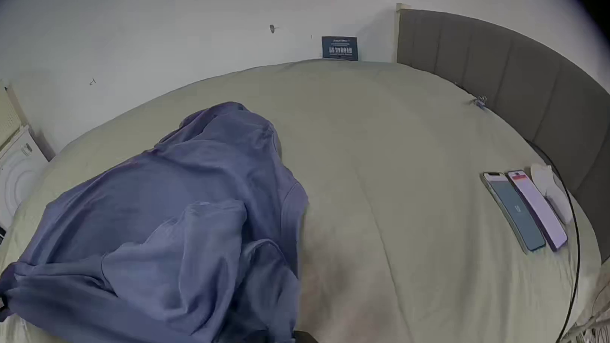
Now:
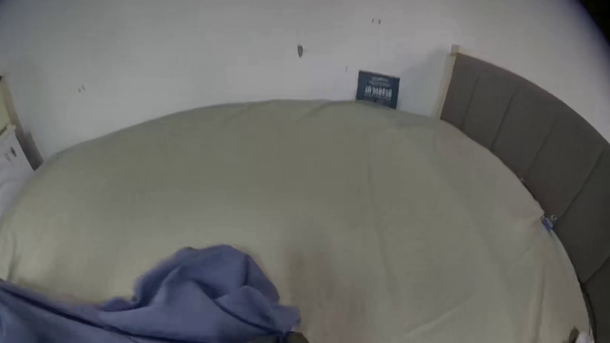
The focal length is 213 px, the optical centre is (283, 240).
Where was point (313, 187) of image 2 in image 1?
[283, 97]
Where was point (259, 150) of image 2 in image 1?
[246, 90]
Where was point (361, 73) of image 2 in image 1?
[324, 38]
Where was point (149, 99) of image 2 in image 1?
[149, 83]
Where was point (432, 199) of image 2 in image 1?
[368, 94]
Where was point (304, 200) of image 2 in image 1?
[277, 102]
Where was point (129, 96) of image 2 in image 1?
[130, 83]
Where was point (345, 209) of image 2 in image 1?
[303, 102]
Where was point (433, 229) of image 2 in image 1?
[366, 104]
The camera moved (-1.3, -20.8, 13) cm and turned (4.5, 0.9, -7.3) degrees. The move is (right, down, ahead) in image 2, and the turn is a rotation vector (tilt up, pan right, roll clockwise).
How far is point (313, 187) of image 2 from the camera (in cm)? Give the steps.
Match in image 1: (283, 97)
Lens distortion: too large to triangulate
Depth ≈ 30.5 cm
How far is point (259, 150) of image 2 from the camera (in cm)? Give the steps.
Match in image 1: (246, 90)
Lens distortion: too large to triangulate
Depth ≈ 38.8 cm
